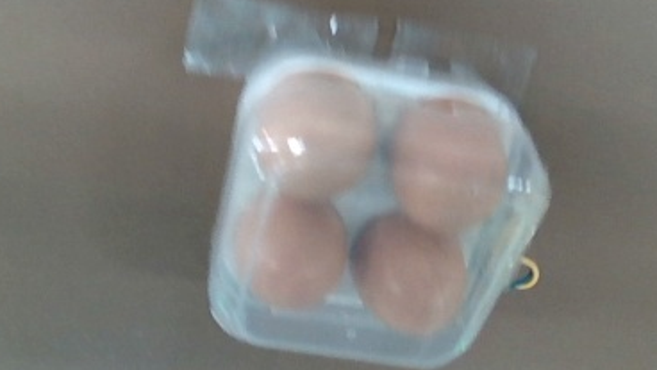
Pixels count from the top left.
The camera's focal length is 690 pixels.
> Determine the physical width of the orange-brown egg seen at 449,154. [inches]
1.5 in
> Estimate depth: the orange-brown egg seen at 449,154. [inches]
9.3 in
